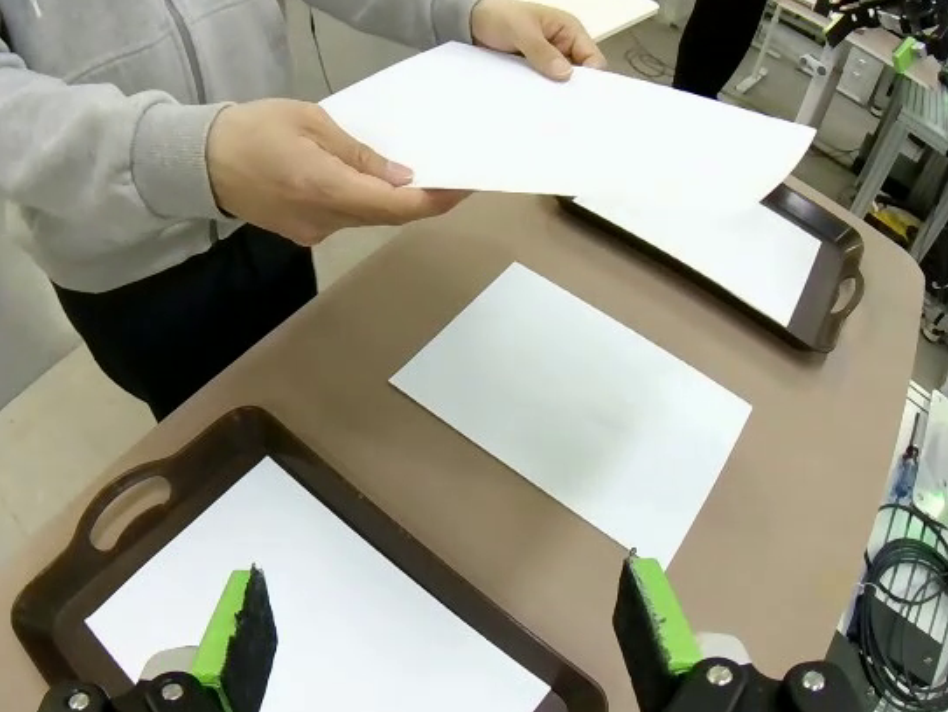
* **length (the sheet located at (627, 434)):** 29 centimetres
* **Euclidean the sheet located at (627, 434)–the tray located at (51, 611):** 53 centimetres
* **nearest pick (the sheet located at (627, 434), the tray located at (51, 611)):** the tray
